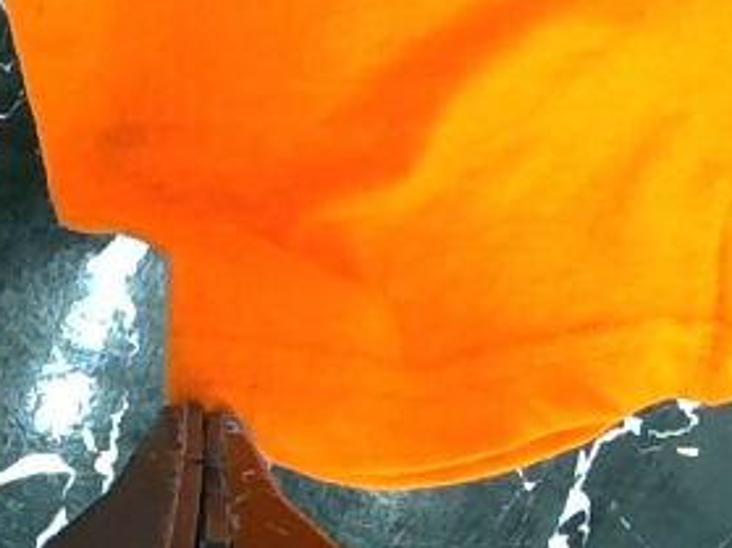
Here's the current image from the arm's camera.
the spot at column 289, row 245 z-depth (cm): 20
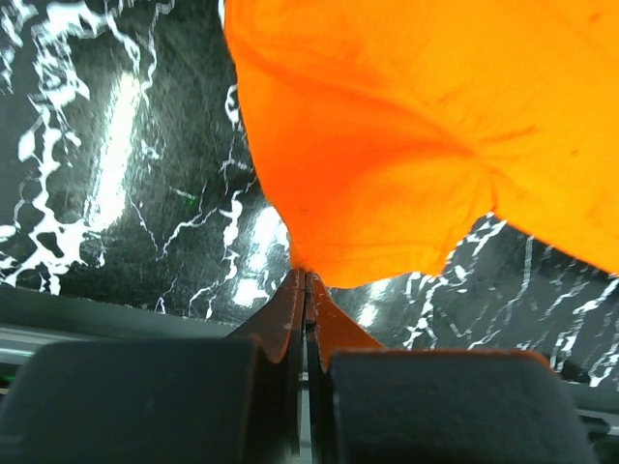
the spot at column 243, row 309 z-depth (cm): 25
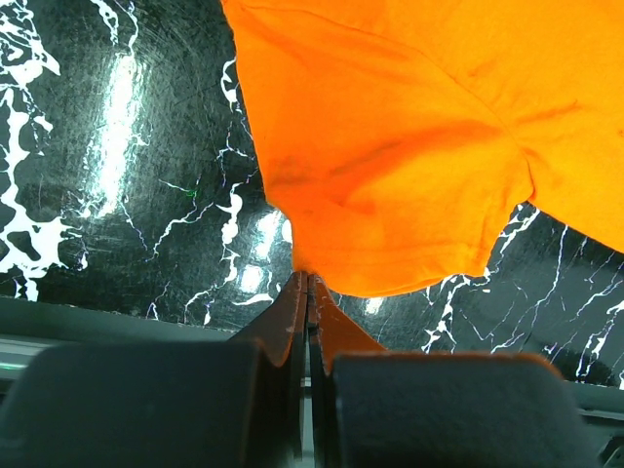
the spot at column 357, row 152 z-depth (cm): 20
